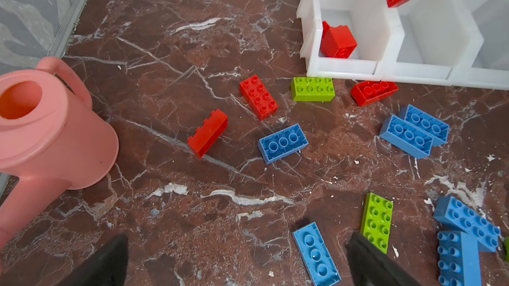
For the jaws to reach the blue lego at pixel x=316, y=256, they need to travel 10.0 cm right, 17.6 cm down and 11.3 cm forward.
